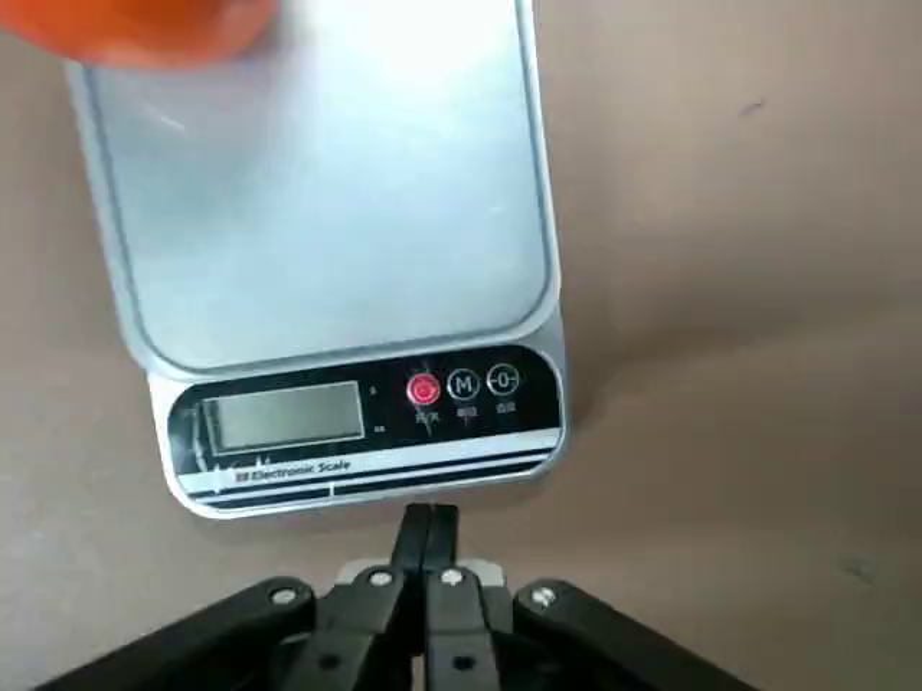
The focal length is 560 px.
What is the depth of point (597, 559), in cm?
23.7
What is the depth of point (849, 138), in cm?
22.7
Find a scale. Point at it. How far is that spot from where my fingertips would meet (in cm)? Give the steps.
Where the fingertips would meet: pixel (434, 534), depth ≈ 15.6 cm
Scale: pixel (324, 186), depth ≈ 18.1 cm
Ahead = object depth - fingertip depth = 18.1 - 15.6 = 2.5 cm
Right of the fingertips ≈ -3.7 cm
Down from the fingertips ≈ -10.5 cm
Straight-line distance = √(ahead² + right² + down²) = √(2.5² + (-3.7)² + (-10.5)²) = 11.4 cm
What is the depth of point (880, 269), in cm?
23.3
